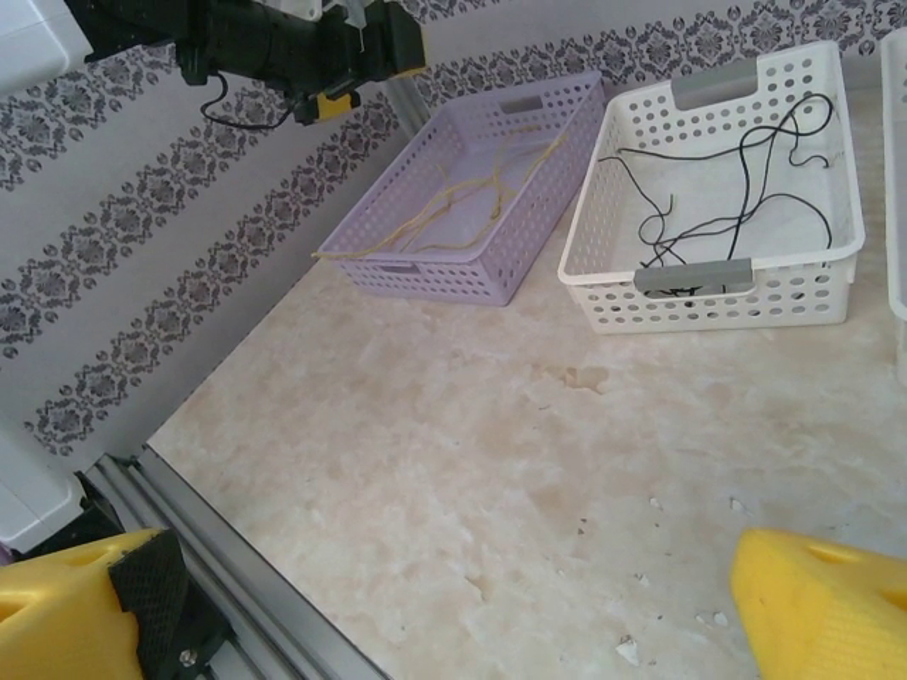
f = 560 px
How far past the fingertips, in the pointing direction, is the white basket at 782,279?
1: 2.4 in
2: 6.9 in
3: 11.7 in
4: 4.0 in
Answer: 3
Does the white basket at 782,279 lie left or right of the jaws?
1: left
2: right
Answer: 2
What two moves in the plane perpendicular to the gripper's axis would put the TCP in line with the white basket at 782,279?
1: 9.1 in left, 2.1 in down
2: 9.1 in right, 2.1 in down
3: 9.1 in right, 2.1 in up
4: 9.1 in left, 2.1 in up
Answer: 2
